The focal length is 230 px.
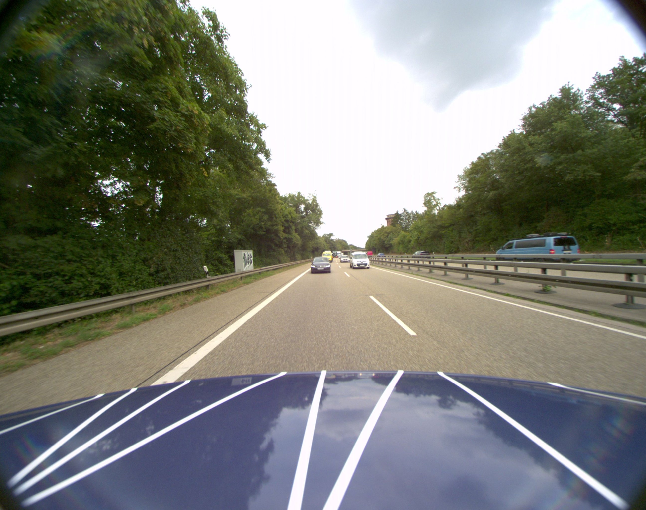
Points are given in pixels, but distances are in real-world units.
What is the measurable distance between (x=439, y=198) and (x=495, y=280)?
65.3 meters

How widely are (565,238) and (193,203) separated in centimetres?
2270

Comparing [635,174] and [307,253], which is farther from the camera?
[307,253]

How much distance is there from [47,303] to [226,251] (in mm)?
17915

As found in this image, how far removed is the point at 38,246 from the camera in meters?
6.49

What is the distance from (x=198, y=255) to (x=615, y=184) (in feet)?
109

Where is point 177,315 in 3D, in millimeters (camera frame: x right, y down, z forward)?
(-4520, 1766, 6969)

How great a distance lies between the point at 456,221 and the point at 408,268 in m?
34.7

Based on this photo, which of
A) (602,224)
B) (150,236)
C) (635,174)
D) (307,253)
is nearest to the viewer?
(150,236)

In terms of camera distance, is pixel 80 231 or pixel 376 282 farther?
pixel 376 282

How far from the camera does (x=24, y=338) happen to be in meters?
3.84

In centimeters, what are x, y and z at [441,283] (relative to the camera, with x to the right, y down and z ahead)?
(615, 137, 1188)

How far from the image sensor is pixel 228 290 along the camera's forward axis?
36.7 ft

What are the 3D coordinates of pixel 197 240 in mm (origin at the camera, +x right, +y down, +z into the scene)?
(-6911, -946, 12334)

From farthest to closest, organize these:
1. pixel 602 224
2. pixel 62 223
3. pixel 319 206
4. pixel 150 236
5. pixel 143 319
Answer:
pixel 319 206, pixel 602 224, pixel 150 236, pixel 62 223, pixel 143 319

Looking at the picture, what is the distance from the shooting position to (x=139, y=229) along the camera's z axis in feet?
33.2

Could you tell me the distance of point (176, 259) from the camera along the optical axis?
11.4 meters

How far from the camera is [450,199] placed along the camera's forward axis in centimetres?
4257

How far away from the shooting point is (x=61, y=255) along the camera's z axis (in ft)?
20.2

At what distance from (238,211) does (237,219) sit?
2229 millimetres

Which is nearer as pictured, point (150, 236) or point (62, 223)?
point (62, 223)

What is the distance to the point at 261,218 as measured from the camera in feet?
76.8

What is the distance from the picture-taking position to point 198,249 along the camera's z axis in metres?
12.3
